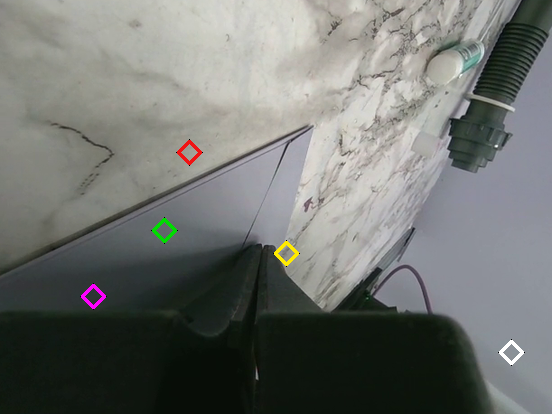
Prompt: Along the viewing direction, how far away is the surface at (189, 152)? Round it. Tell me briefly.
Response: Depth: 9 centimetres.

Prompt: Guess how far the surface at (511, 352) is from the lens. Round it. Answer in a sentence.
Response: It's about 73 centimetres away.

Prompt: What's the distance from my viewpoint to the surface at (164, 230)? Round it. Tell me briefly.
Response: Around 10 centimetres.

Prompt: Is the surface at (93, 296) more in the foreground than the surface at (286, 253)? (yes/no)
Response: yes

